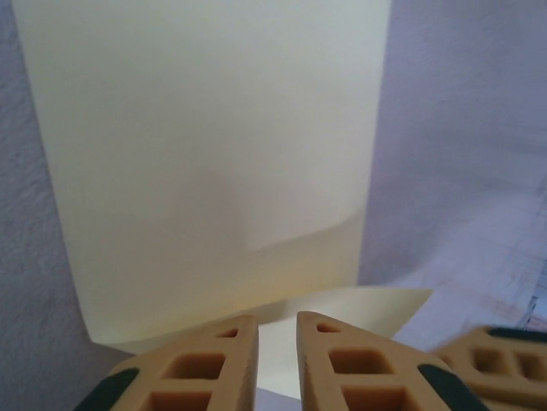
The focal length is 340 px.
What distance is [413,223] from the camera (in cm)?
17.0

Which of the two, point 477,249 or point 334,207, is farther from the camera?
point 477,249

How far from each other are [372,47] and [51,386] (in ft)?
0.417

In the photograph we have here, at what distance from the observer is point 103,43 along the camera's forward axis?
0.200 ft

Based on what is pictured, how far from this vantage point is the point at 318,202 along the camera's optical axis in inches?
4.53

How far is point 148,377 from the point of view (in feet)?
0.201

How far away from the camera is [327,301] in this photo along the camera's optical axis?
135mm

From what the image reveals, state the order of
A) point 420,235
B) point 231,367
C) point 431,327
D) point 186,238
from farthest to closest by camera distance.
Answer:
point 431,327 > point 420,235 > point 186,238 > point 231,367

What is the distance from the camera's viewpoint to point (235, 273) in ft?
0.329

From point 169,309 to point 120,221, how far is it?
29mm

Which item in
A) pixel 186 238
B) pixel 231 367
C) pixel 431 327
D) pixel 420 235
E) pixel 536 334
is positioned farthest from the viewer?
pixel 431 327

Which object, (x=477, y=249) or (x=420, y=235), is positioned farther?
(x=477, y=249)

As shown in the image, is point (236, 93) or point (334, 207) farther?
point (334, 207)

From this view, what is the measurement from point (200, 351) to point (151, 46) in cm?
6.3

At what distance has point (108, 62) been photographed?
0.204 ft

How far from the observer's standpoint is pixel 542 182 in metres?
0.338

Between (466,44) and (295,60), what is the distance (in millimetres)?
105

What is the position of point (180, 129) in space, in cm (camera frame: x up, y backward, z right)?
(1.7, -7.5, -2.1)

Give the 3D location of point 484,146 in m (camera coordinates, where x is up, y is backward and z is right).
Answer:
(0.035, -0.202, 0.126)

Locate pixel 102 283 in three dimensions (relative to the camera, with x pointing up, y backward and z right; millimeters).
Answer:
(-17, -74, -38)

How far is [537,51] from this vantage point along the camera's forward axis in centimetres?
21.2

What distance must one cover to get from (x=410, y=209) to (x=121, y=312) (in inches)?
5.22

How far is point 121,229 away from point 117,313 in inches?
0.83
